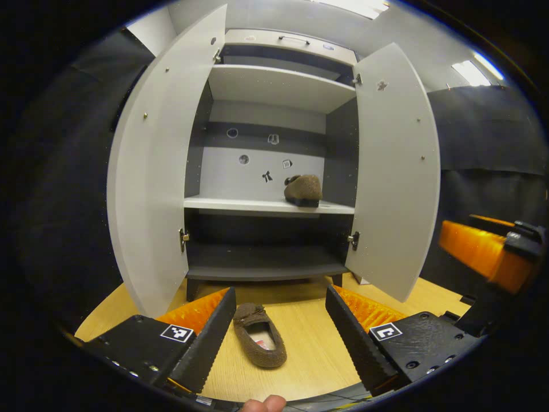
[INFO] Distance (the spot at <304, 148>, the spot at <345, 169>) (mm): 230
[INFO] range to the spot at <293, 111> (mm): 668
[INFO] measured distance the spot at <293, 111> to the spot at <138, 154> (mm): 669
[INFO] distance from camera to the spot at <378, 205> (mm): 391
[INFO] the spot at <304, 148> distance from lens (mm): 713
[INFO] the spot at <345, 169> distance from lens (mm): 563
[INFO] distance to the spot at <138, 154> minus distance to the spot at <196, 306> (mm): 68
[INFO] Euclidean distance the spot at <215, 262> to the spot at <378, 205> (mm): 470
